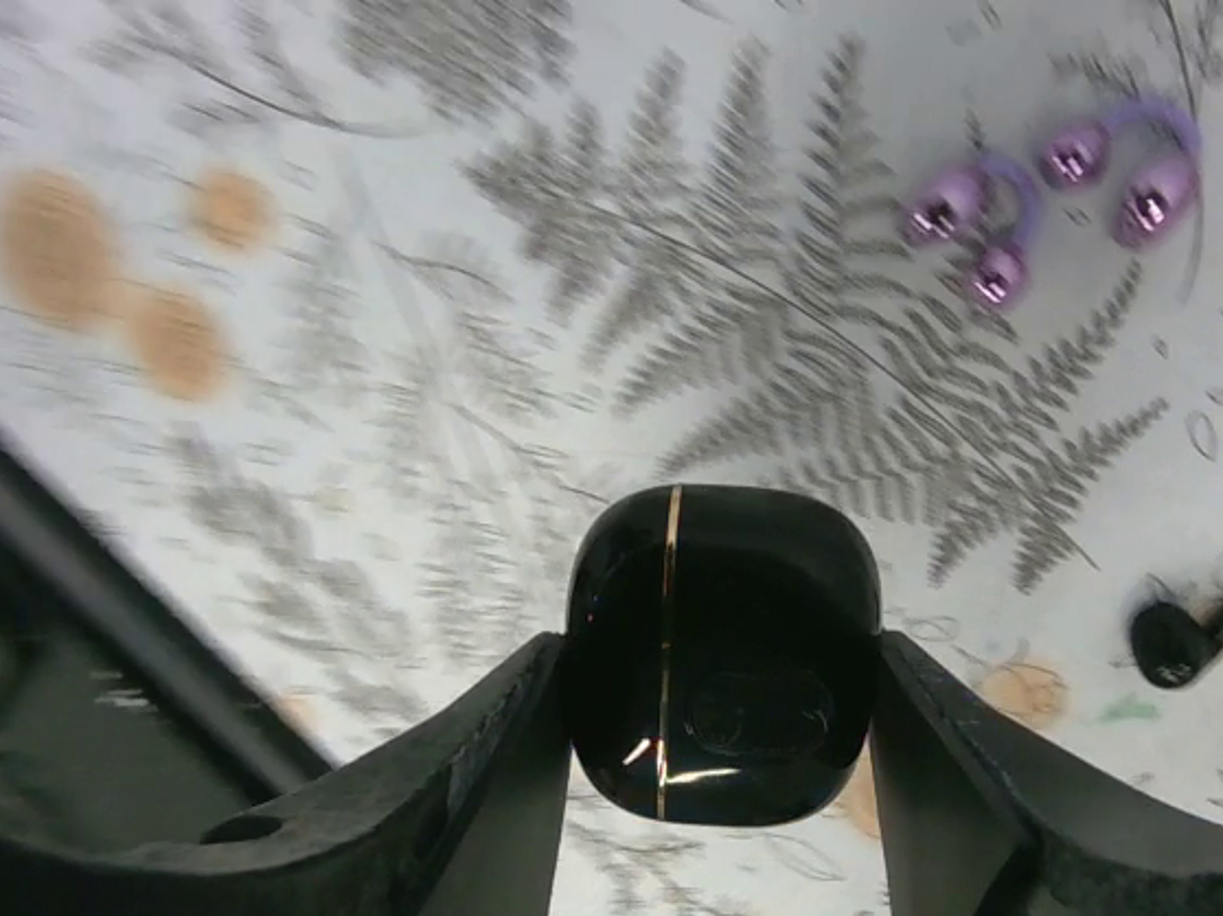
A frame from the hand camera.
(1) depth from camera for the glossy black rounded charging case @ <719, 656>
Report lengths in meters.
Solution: About 0.125 m.
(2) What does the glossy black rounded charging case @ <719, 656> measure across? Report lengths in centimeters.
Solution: About 4.2 cm across.
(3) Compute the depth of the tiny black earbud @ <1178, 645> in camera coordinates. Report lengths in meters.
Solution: It's 0.197 m away.
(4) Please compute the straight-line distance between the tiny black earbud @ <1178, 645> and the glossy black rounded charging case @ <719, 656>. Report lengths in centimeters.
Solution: Looks like 12.0 cm.
